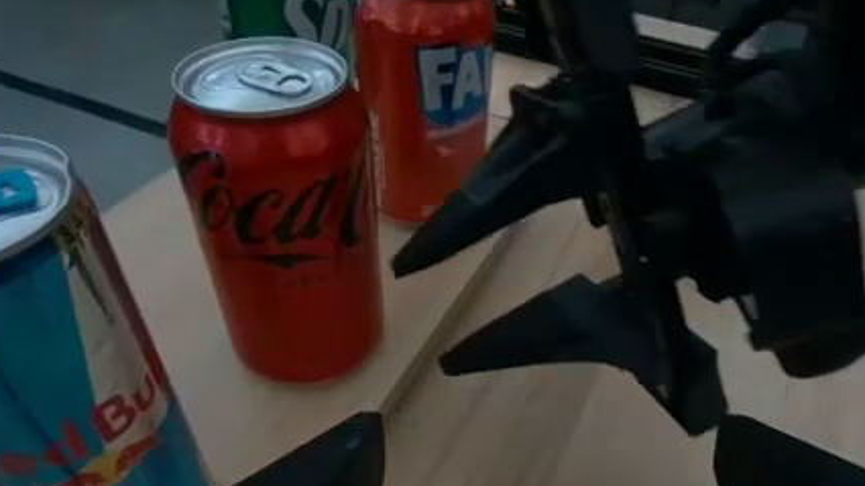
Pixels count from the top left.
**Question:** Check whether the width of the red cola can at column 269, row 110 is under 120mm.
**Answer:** yep

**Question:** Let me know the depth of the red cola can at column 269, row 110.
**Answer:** 19.4cm

